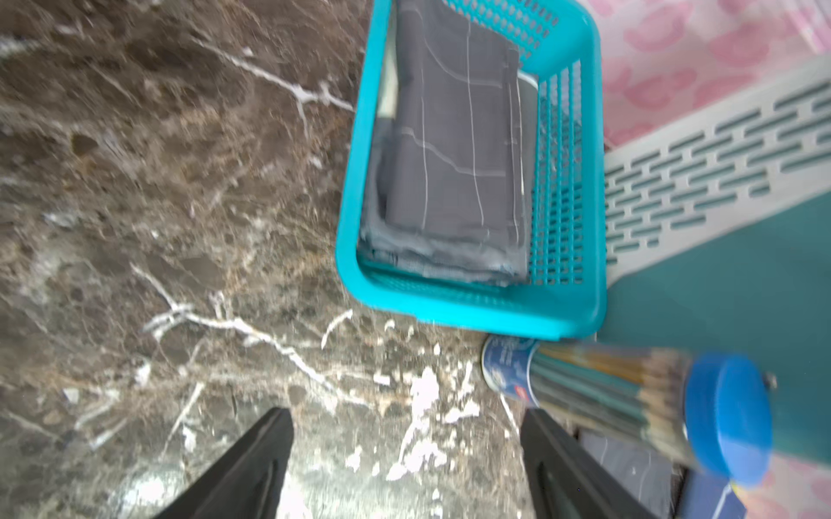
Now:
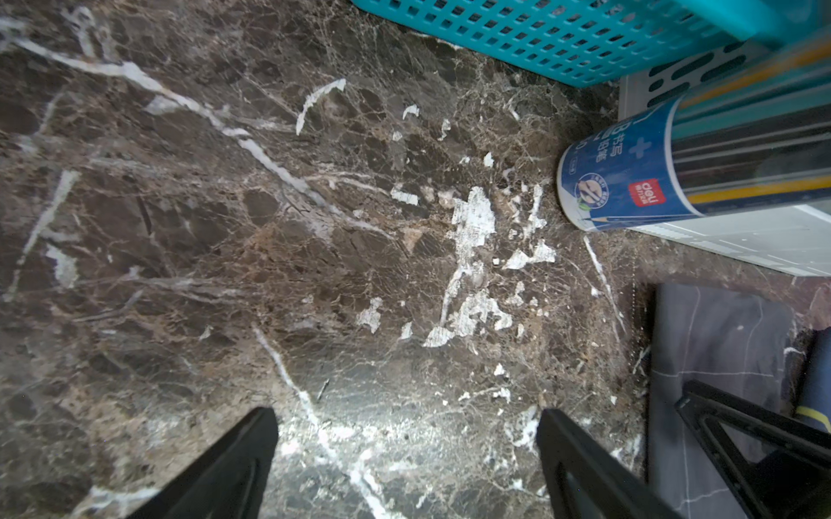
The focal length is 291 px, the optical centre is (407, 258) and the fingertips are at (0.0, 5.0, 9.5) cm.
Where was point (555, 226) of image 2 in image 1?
[480, 390]
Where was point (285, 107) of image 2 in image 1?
[316, 332]
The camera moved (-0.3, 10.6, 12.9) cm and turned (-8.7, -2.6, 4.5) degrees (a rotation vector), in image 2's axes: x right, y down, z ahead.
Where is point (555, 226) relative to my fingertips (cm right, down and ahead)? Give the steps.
In image 1: (480, 390)
Lens distortion: small, but non-square pixels can throw off triangulation
Depth by eye ≈ 22.0 cm
Right of the camera = (x - centre x) × depth / focal length = (555 - 407) × 22.0 / 291 = 11.2 cm
Down from the camera = (y - centre y) × depth / focal length = (226 - 258) × 22.0 / 291 = -2.4 cm
Offset = (right, down, depth) - fingertips = (11.2, -2.4, 22.0) - (0.0, 5.0, 9.5) = (11.2, -7.4, 12.5) cm
Between the fingers? no
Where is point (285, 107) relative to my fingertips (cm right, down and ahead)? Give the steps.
In image 1: (316, 332)
Lens distortion: small, but non-square pixels can throw off triangulation
Depth by eye ≈ 15.7 cm
Right of the camera ≈ -6.6 cm
Down from the camera ≈ -7.7 cm
Offset = (right, down, depth) - fingertips = (-6.6, -7.7, 15.7) - (0.0, 5.0, 9.5) = (-6.6, -12.7, 6.2) cm
Between the fingers? no
